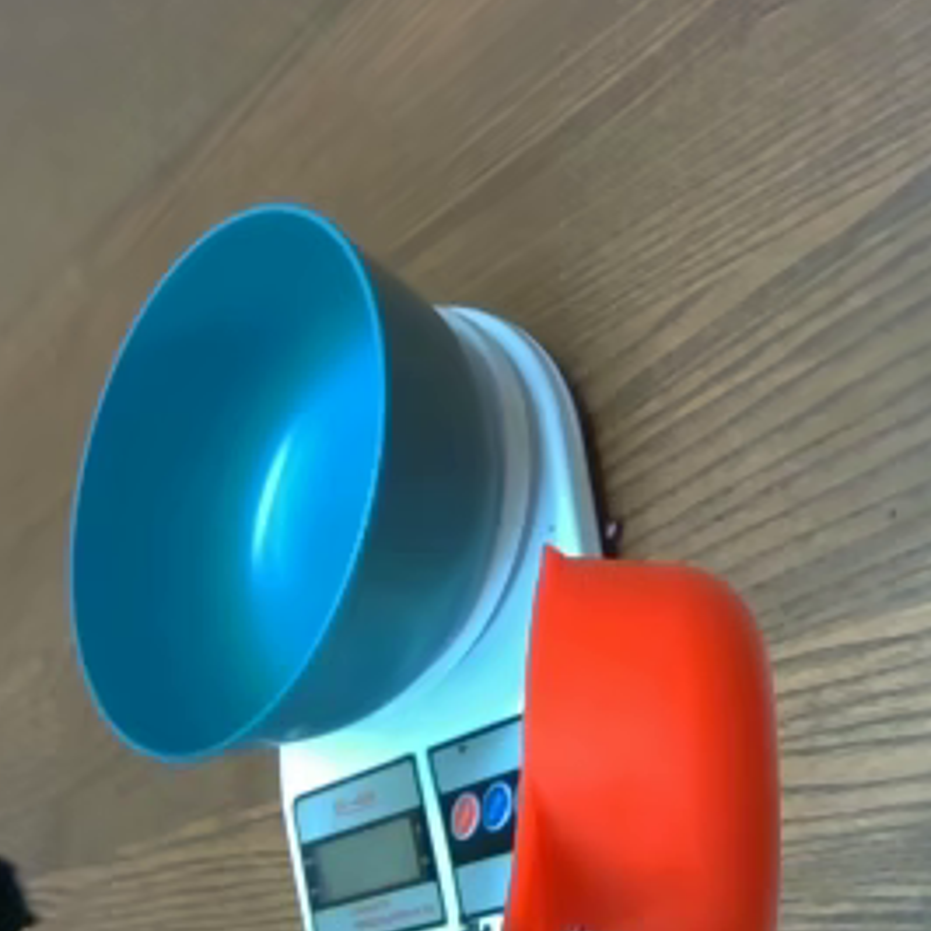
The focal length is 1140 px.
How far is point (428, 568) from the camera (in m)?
0.312
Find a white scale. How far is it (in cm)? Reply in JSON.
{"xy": [400, 789], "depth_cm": 37.9}
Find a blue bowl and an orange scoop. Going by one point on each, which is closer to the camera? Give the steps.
Blue bowl: pixel (285, 523), depth ≈ 41.3 cm
Orange scoop: pixel (649, 757), depth ≈ 12.2 cm
Comparison: 12.2 < 41.3
Closer to the camera: orange scoop
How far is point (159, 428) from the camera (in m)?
0.401
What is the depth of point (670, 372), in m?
0.362
